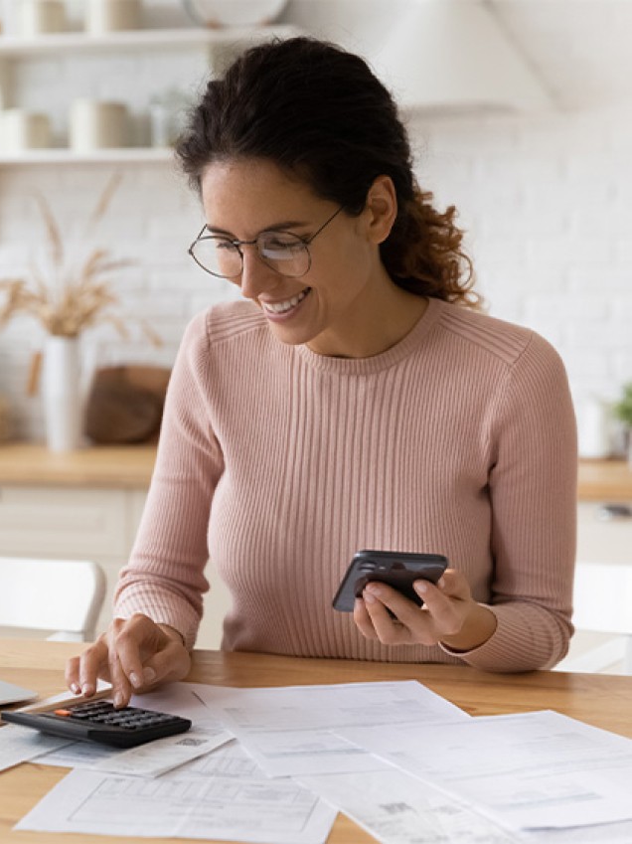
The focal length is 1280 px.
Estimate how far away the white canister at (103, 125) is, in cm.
369.5
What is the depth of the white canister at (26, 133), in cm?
375.2
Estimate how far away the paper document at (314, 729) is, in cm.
137.4
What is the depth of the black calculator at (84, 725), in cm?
129.6
